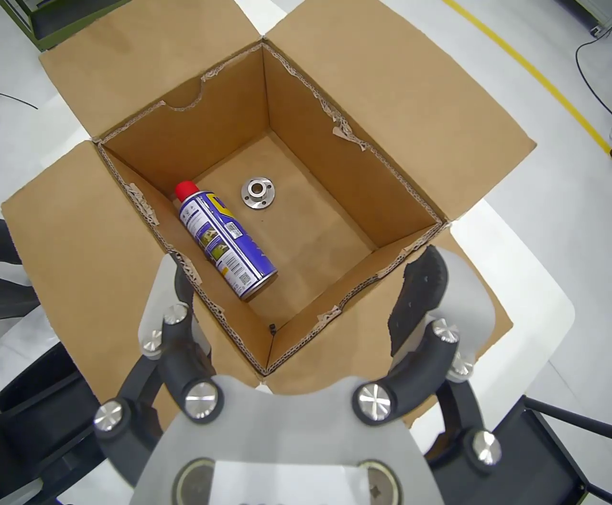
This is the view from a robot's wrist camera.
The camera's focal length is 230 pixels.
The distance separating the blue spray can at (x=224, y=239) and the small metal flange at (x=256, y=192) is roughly 11.2cm.
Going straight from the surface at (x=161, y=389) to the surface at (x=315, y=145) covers 33.0cm.
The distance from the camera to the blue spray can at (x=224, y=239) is 30.6cm.
